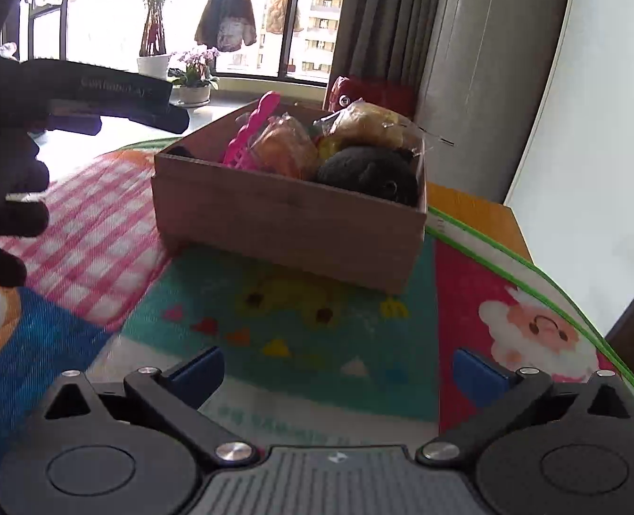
The cardboard box at (286, 225) appears at a camera distance of 9.5 inches.
The white wall panel at (616, 136) appears at a camera distance of 13.2 inches.
Pixel (337, 208) appears at a camera distance of 8.9 inches.
The play mat at (286, 320) appears at a camera distance of 8.6 inches.
